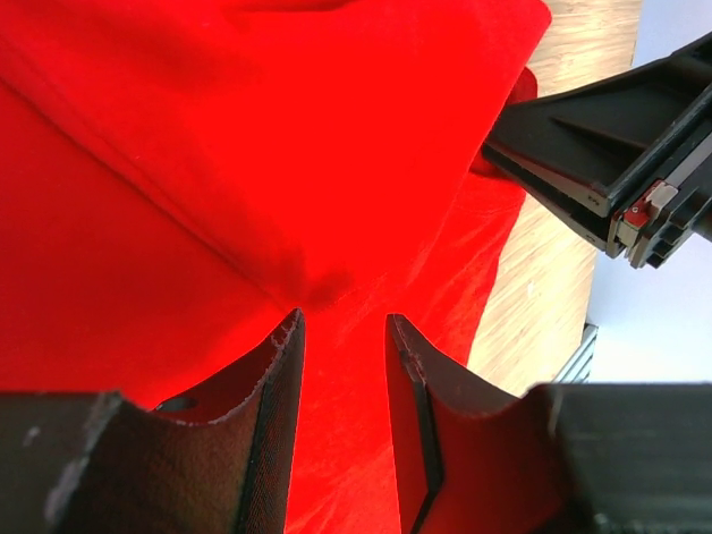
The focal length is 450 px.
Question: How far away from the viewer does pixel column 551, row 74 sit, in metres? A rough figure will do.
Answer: The camera is 0.27 m from pixel column 551, row 74.

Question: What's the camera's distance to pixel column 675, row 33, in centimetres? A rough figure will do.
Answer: Roughly 37 cm.

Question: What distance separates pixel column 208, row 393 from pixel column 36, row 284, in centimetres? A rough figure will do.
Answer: I'd say 6 cm.

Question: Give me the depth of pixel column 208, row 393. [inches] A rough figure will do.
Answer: Looks like 3 in.

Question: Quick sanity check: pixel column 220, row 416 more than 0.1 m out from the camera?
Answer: No.

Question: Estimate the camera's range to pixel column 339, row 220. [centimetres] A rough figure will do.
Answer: 16 cm from the camera.

